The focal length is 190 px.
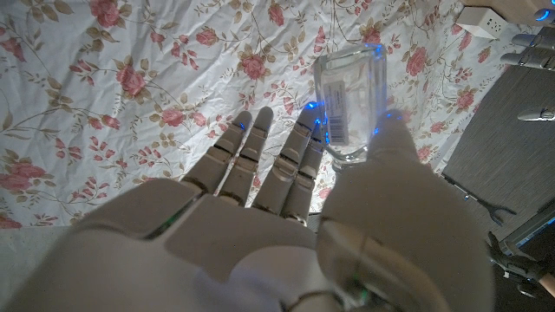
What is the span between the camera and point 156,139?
0.520 meters

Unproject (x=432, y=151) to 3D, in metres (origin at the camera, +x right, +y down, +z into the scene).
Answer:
(0.712, -0.050, 0.912)

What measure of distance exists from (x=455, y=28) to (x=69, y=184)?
4.116 feet

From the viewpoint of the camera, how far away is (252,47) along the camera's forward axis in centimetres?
48.3

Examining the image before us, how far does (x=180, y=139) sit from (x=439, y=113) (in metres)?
1.004

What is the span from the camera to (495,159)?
4.766 ft

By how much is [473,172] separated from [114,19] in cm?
224.2

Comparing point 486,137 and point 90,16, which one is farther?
point 486,137

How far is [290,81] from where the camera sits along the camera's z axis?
1.796 ft

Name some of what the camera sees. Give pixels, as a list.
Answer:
- shaker (350, 102)

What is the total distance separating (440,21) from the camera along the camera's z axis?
2.006ft

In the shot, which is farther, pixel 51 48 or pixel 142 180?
pixel 142 180

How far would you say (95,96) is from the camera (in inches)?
17.10

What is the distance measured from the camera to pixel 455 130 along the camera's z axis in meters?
0.869

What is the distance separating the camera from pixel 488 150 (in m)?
1.480

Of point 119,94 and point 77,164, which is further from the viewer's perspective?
point 77,164

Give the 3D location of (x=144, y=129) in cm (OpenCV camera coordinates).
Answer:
(-35.0, -7.9, 49.8)

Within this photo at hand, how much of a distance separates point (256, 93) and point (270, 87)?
4.1 centimetres
